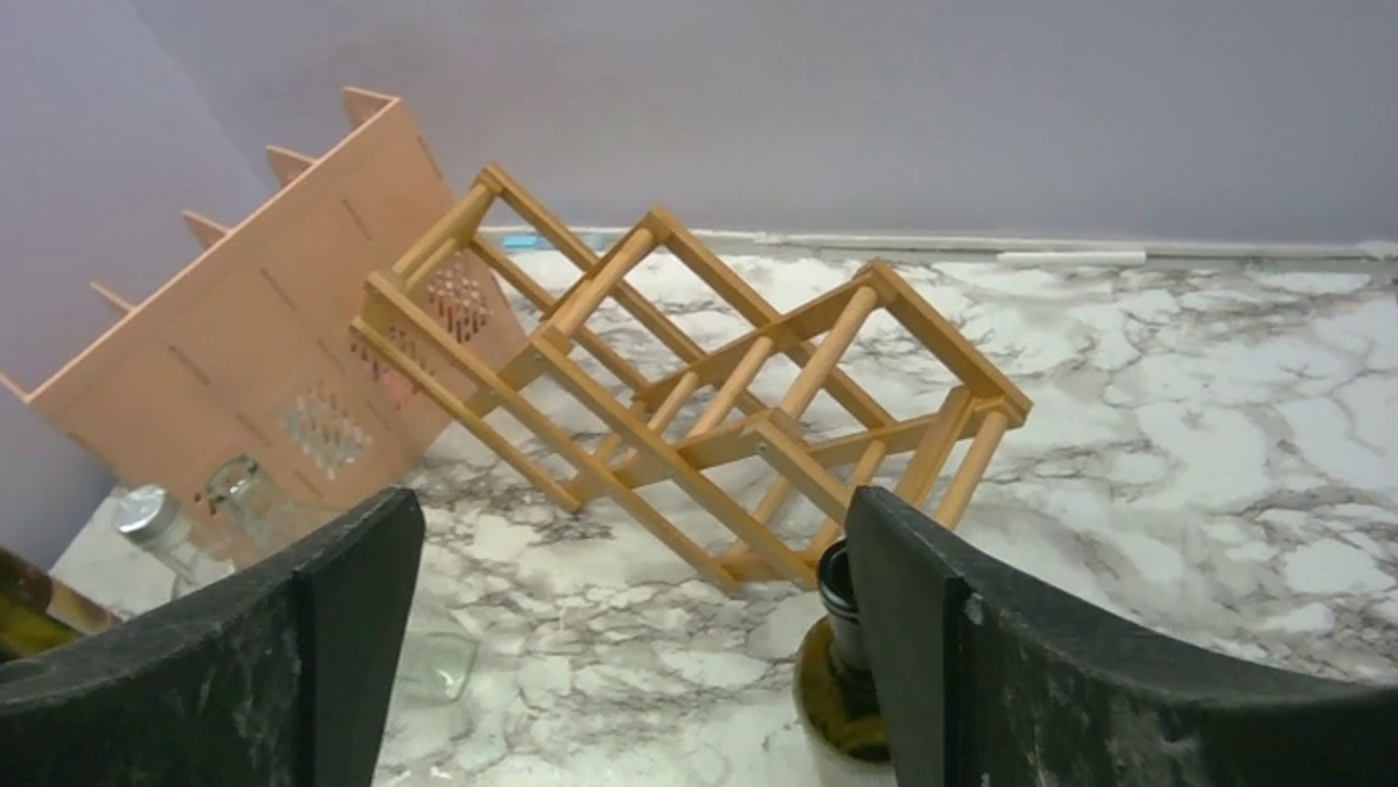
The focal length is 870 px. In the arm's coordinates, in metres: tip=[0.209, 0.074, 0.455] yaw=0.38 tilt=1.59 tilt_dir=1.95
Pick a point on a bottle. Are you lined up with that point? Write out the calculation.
Bottle: pixel (835, 700)
Spot straight below the gripper: below the image
Gap right in the image ≈ 0.017 m
Gap up in the image ≈ 0.059 m
Image right, in the arm's axes = (cos(yaw), sin(yaw)) = (cos(0.38), sin(0.38)) = (0.929, 0.371)
Image up, in the arm's axes = (-sin(yaw), cos(yaw)) = (-0.371, 0.929)
Move = gap right × image right + gap up × image up = 0.017 × (0.929, 0.371) + 0.059 × (-0.371, 0.929) = (-0.006, 0.061) m
New position = tip + move = (0.209, 0.074) + (-0.006, 0.061) = (0.203, 0.135) m
Distance to move = √((-0.006)² + 0.061²) = 0.061 m
Lined up (within 0.02 m)? 0.061 ≥ 0.02, so no
